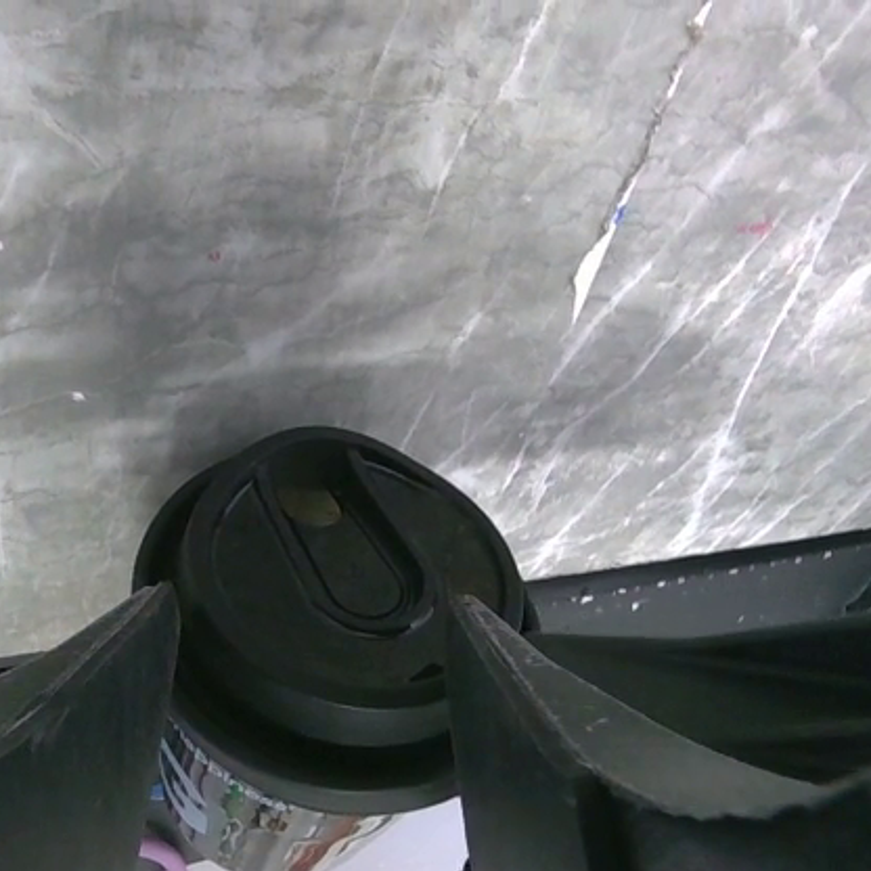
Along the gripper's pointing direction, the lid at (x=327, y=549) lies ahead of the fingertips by 25 mm.
